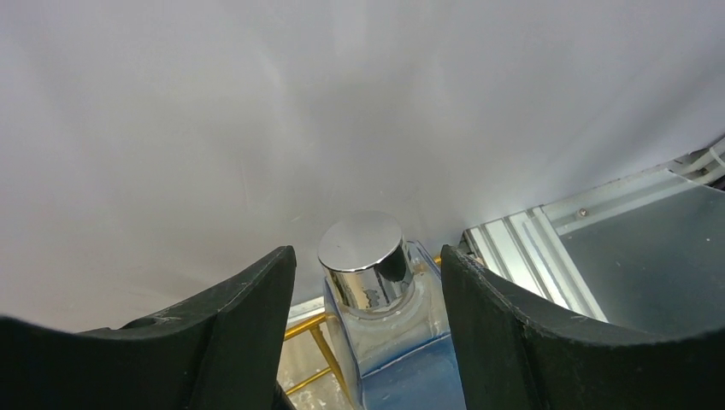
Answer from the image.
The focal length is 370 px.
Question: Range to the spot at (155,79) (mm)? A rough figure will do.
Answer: About 152 mm from the camera.

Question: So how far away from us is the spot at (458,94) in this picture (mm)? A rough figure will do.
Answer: 216 mm from the camera.

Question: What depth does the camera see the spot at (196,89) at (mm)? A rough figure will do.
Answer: It's 161 mm away.

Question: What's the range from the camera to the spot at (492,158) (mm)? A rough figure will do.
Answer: 294 mm.

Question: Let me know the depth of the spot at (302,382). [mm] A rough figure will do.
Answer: It's about 377 mm away.

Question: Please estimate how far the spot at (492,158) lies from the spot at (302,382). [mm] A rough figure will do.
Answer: Close to 286 mm.

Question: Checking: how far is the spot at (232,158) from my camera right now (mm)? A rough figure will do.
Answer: The depth is 205 mm.

